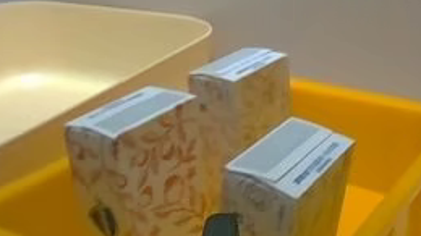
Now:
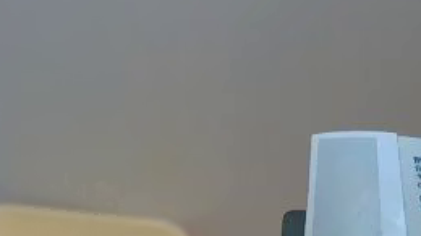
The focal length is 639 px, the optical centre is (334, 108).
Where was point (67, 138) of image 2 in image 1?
out of view
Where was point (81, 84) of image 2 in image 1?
out of view
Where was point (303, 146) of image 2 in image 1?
out of view
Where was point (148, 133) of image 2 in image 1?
out of view
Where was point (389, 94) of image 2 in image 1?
out of view
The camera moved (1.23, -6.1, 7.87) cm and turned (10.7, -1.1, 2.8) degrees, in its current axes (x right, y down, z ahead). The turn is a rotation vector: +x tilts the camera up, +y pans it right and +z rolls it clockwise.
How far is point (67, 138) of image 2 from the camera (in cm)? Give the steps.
Match in image 1: out of view, so can't triangulate
Estimated depth ≈ 53.5 cm
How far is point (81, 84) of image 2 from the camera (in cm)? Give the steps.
Match in image 1: out of view, so can't triangulate
Estimated depth ≈ 51.5 cm
